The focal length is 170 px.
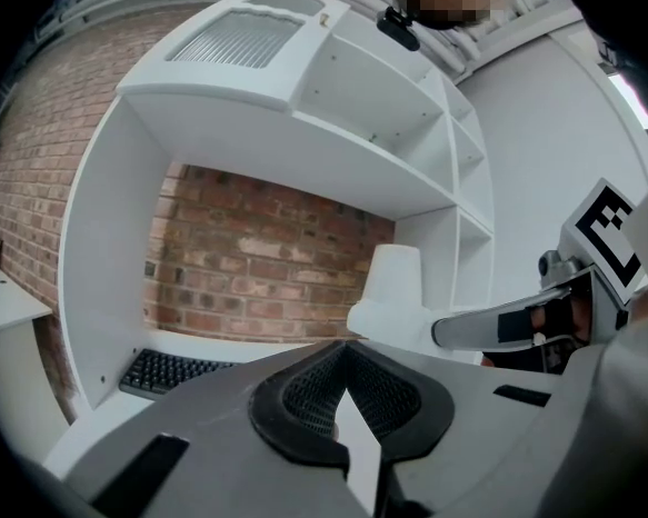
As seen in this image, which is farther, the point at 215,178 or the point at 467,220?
the point at 215,178

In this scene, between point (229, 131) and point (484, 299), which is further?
point (484, 299)

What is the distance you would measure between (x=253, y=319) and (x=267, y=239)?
0.235 metres

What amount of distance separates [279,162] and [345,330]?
538mm

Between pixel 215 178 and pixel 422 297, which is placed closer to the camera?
pixel 422 297

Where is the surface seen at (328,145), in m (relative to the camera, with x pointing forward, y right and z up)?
(0.244, 0.004, 0.186)

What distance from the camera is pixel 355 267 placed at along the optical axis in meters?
0.571

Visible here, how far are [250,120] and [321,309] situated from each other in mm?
507

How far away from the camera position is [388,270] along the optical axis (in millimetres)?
345

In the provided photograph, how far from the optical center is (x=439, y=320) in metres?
0.117

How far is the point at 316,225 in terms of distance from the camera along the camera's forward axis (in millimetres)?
524

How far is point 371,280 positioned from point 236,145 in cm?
39.8

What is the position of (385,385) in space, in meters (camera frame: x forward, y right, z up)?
(0.064, 0.027, -0.059)

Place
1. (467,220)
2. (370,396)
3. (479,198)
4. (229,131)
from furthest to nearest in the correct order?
(479,198), (467,220), (229,131), (370,396)

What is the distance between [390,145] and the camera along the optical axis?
54.1 cm

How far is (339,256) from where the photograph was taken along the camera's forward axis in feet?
1.808

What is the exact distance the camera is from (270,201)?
18.75 inches

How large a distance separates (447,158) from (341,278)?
0.478m

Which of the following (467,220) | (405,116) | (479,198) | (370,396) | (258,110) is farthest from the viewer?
(479,198)

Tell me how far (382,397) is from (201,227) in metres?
0.529

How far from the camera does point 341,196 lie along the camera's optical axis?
0.438 m

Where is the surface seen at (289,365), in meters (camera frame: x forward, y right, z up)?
(0.073, -0.017, -0.051)

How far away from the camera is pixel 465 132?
1.205ft
